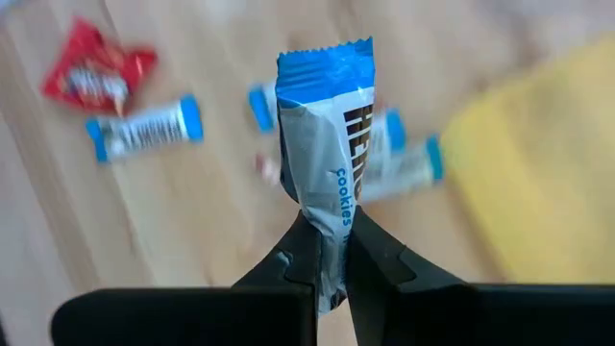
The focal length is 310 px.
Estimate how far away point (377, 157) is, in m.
0.238
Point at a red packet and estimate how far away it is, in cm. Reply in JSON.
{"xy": [99, 73], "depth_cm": 25.3}
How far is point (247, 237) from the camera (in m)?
0.253
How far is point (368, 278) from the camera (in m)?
0.074
